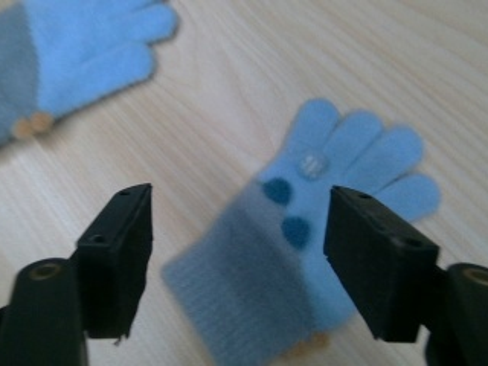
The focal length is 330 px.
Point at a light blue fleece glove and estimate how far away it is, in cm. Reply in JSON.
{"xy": [253, 282], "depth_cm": 13.7}
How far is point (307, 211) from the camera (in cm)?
14.3
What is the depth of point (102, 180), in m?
0.165
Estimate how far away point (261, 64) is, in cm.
17.2
